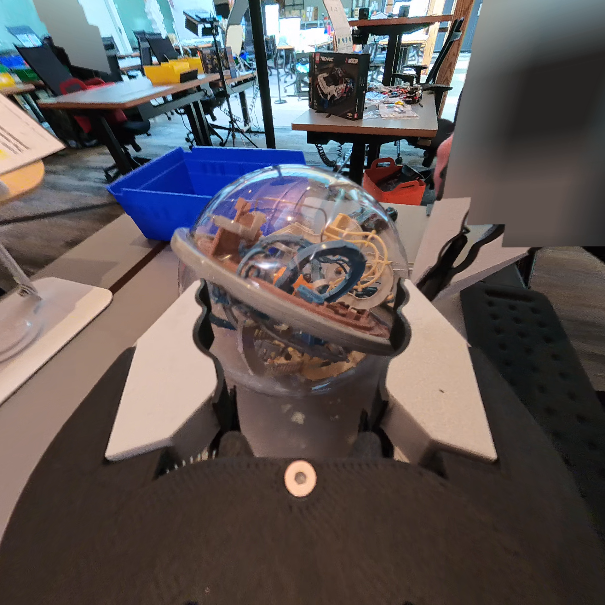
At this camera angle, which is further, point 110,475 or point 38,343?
point 38,343

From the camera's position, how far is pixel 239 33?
2.57m

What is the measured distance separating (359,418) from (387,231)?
0.18 m

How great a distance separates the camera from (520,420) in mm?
63

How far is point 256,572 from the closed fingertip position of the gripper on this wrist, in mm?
127

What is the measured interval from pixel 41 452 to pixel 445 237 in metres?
0.40

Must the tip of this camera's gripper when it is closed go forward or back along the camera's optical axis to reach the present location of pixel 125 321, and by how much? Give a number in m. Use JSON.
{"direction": "forward", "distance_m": 0.201}

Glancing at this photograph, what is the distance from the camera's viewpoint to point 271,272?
134 mm

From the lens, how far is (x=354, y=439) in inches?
9.41

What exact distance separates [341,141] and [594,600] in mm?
1696

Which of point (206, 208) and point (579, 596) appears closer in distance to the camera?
point (579, 596)

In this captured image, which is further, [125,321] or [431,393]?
[125,321]

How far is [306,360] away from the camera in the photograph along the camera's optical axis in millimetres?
141

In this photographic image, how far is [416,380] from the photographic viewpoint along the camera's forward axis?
73 millimetres

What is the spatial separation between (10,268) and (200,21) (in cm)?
295.1

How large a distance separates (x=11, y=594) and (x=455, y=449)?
8.3 cm

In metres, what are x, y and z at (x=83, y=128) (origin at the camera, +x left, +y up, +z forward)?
(1.858, 1.473, 2.152)

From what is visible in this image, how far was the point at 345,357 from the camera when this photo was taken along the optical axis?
14.4 cm

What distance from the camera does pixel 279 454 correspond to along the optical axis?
234 millimetres

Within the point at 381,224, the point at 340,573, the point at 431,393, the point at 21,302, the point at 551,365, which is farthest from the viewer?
the point at 21,302

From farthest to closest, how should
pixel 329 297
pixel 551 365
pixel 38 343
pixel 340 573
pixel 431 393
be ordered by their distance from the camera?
pixel 38 343 → pixel 551 365 → pixel 329 297 → pixel 431 393 → pixel 340 573

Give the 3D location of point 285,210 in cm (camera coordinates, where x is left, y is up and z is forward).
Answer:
(1.0, 5.6, 15.4)

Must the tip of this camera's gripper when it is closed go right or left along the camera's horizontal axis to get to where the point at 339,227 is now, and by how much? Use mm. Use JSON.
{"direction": "right", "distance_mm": 23}

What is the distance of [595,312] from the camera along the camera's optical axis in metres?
1.26

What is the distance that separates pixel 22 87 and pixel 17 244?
2.41m

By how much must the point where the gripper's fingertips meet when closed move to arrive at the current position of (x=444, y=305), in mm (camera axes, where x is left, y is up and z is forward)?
(-193, -19, 194)

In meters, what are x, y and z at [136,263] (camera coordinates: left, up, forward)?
(0.289, 0.068, 0.442)
